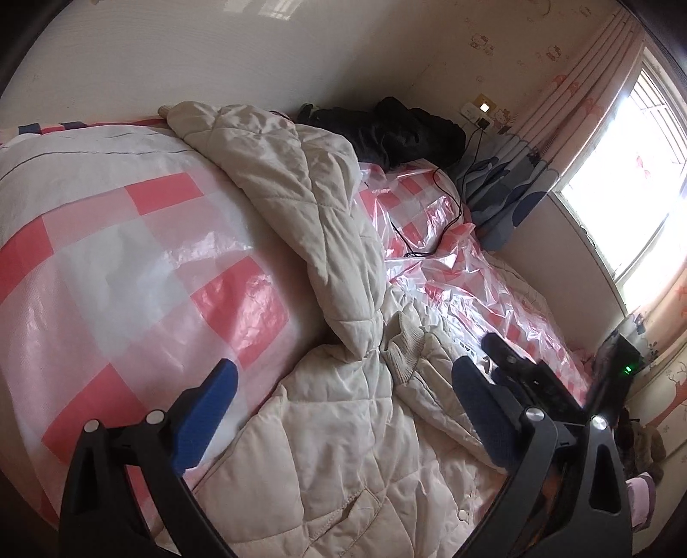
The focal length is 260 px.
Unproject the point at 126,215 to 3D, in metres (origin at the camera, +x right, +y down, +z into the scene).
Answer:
(-0.110, -0.037, 0.097)

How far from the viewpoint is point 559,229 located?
0.86 meters

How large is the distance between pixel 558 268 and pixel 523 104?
29.89 inches

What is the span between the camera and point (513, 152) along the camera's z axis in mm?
756

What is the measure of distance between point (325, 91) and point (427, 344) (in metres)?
0.67

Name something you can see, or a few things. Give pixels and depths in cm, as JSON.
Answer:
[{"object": "wall socket", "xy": [481, 114], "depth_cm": 81.5}]

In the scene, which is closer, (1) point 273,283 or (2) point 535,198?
(1) point 273,283

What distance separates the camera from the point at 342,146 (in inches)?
9.81

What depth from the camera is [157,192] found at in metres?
0.12

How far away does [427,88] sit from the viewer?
87.7 cm

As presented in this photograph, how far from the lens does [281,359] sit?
0.621 feet

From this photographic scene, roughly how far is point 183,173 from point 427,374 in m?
0.35

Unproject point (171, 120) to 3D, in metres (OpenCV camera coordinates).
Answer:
(-0.186, -0.182, 0.198)

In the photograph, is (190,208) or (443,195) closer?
(190,208)

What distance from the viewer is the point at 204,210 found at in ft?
0.48

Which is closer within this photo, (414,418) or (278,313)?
(278,313)

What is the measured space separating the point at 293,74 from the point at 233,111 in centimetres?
36.2

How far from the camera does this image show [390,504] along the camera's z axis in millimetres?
176
